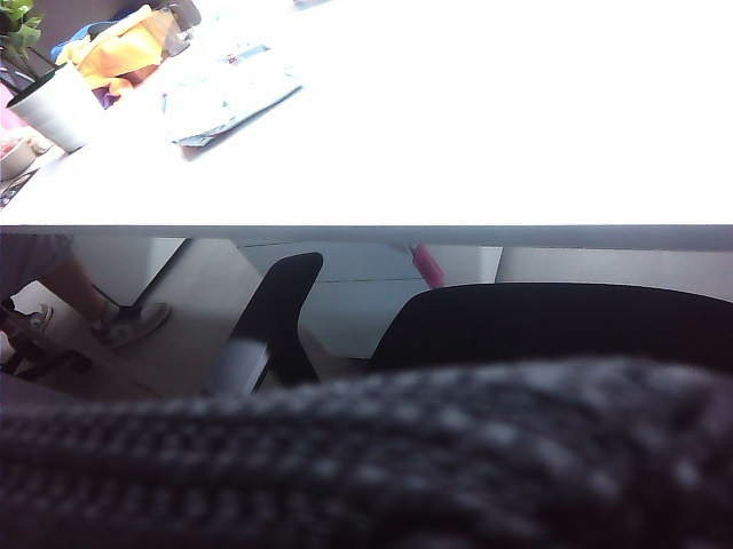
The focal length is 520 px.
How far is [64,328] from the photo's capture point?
8.686 ft

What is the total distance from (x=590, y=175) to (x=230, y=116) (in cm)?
55.7

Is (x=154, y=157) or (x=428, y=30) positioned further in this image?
(x=154, y=157)

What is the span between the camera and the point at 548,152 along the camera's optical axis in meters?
0.422

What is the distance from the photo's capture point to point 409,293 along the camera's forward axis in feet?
3.606

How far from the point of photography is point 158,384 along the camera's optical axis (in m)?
1.977

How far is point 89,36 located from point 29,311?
2.194m

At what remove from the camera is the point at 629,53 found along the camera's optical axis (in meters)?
0.463

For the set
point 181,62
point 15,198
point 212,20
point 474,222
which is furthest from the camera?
point 212,20

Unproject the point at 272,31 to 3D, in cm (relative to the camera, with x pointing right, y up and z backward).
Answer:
(-20.6, 49.3, -106.7)

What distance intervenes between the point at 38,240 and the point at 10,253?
0.356 ft

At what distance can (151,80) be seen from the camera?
126.8 cm

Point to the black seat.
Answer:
[560, 321]

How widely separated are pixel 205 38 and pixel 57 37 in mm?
448

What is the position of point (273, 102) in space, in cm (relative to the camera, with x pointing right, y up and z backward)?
(-14.9, 25.4, -77.6)

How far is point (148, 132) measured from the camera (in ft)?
3.217

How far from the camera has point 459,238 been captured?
0.423m

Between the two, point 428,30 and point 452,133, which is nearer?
point 452,133
